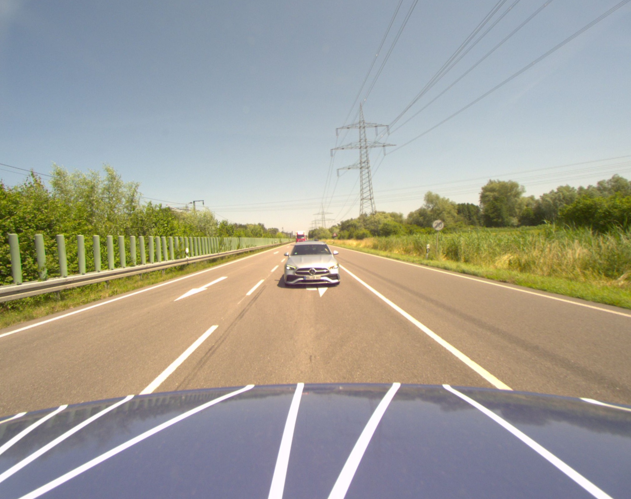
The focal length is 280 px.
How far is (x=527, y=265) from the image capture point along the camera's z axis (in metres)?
10.9

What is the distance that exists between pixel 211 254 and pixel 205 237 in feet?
12.0

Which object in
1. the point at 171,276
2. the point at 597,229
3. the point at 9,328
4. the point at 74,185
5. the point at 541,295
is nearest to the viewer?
the point at 9,328

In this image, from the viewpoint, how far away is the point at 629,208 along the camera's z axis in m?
15.0

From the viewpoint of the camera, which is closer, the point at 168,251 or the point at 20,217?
the point at 20,217

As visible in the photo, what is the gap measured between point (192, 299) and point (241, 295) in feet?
4.67

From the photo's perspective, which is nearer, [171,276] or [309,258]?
[309,258]

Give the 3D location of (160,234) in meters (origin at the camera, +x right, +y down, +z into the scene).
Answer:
(-9.72, -0.97, 17.22)

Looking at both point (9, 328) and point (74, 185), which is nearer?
point (9, 328)

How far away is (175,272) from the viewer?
49.1 ft

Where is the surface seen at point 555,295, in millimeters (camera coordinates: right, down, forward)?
(5955, 1143, 7465)

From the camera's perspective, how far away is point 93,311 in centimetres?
709

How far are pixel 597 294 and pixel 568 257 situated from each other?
3123mm

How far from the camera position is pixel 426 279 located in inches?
427

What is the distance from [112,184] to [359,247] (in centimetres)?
2822

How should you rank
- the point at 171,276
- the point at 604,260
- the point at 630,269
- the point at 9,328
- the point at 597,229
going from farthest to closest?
the point at 597,229, the point at 171,276, the point at 604,260, the point at 630,269, the point at 9,328

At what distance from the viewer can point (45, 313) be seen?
6.65 m

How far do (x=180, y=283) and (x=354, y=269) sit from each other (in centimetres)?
823

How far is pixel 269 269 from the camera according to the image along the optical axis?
51.6 ft

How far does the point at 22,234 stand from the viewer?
28.5ft

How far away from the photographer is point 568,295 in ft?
23.8

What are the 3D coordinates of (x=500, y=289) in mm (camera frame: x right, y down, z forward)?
(5469, 1180, 8796)

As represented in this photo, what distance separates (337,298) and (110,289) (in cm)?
809
